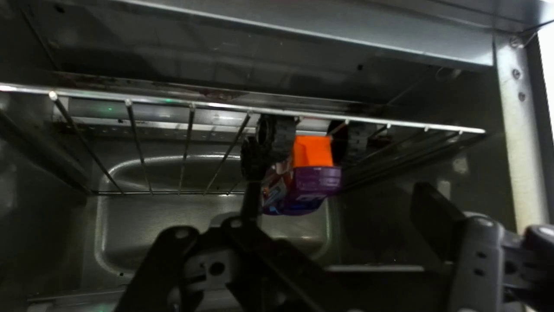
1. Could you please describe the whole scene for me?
The view looks into a dim, grey metal compartment with a wire rack running across it. A colourful item with purple and orange sides is near the middle, close to some dark gripper parts. More black mechanical parts fill the bottom of the view, and a lighter metal edge runs down the right side.
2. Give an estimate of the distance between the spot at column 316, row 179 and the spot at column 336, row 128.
roughly 0.03 meters
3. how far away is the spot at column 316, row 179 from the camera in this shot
roughly 0.15 meters
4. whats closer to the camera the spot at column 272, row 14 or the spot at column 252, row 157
the spot at column 272, row 14
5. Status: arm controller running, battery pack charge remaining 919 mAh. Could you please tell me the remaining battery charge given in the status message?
919 mAh.
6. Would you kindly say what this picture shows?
It shows a purple and orange packaged item by a wire rack inside a metal compartment, with dark gripper parts in view.
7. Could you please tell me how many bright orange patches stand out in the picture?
Just one.
